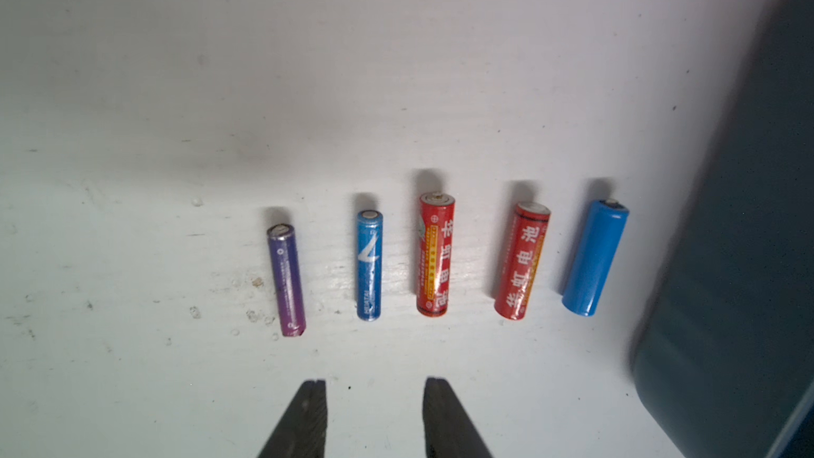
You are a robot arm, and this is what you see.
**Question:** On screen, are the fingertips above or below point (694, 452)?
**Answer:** Above.

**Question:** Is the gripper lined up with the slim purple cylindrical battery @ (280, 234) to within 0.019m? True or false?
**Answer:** False.

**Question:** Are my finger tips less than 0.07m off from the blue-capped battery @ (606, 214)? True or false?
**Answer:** False.

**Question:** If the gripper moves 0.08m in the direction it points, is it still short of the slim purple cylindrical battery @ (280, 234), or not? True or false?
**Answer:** False.

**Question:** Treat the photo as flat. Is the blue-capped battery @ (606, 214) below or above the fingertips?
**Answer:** Above.

